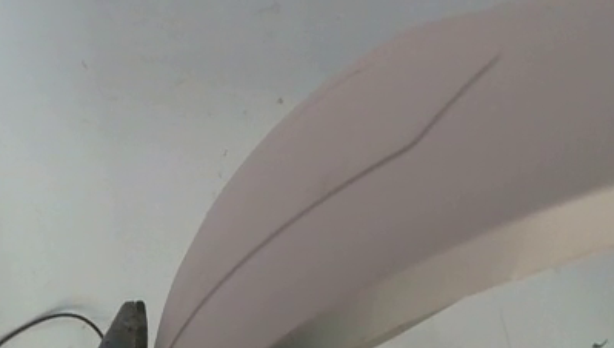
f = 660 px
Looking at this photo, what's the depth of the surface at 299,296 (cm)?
6.9 cm

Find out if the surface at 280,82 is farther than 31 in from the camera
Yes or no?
no

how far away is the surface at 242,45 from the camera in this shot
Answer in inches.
19.8 in

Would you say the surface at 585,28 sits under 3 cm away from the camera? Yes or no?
no

